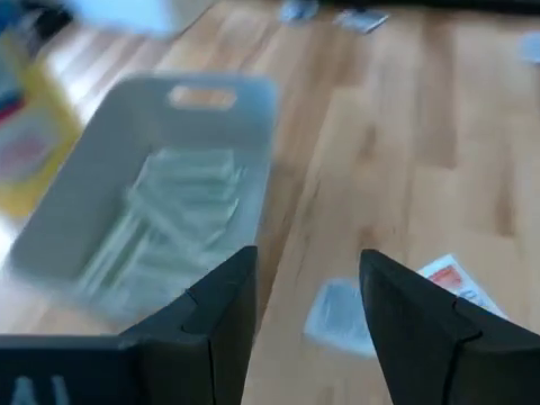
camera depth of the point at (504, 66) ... 42 centimeters
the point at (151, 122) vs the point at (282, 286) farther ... The point at (151, 122)
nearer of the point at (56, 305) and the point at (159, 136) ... The point at (56, 305)
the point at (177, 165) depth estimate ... 34 centimeters
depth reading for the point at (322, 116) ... 39 centimeters
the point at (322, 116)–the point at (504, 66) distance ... 23 centimeters
